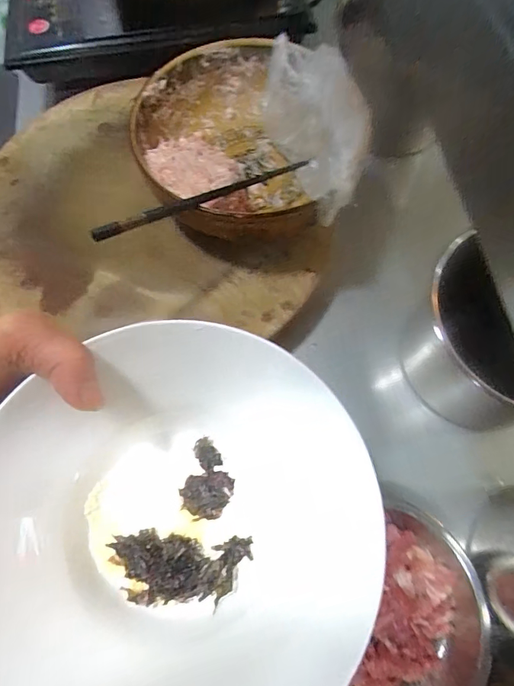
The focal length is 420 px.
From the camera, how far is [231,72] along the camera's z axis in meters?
0.393

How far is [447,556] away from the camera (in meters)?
0.314

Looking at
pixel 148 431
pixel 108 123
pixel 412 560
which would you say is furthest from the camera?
pixel 108 123

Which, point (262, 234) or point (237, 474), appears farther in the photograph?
point (262, 234)

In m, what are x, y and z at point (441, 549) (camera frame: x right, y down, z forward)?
(0.141, 0.158, 0.317)

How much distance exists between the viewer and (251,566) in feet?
0.791

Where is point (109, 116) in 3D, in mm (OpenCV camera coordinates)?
(-151, -231, 424)

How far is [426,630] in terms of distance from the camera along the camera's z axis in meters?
0.299

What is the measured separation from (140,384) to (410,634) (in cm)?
26.5

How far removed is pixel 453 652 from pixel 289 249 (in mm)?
330

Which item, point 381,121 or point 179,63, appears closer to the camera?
point 179,63

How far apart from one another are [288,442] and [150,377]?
0.090 m

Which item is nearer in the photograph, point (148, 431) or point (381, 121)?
point (148, 431)

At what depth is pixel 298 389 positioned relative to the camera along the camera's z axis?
237 mm

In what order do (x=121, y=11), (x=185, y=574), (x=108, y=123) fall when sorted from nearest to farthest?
(x=185, y=574) < (x=108, y=123) < (x=121, y=11)

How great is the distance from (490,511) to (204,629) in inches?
9.56

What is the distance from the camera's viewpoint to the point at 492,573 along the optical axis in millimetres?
296

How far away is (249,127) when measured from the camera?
1.311 ft

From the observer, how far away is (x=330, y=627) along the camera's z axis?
0.644 ft

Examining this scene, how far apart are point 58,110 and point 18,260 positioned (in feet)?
0.586

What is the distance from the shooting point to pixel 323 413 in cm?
23.1

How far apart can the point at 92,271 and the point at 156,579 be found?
255mm

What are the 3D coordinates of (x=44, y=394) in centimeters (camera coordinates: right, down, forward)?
(-11.3, 2.8, 22.2)
